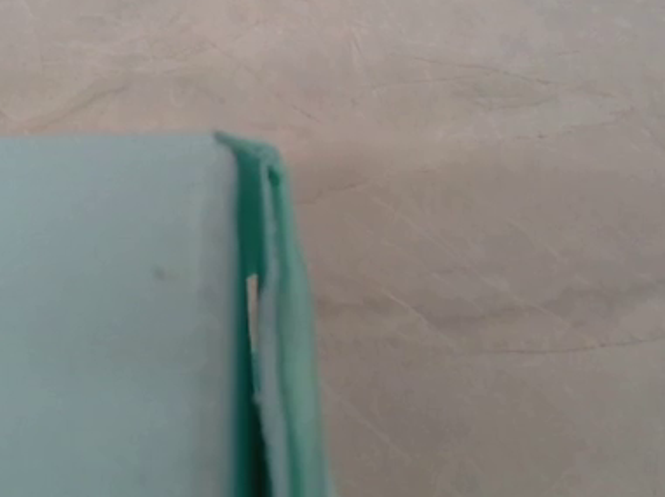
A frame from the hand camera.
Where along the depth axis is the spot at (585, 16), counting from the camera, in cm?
26.3 cm

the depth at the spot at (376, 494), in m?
0.181 m

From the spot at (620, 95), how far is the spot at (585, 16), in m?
0.038 m

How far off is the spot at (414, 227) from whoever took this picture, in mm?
222 mm

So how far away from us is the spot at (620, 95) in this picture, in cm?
24.4 cm

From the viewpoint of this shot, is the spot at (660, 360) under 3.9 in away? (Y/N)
N

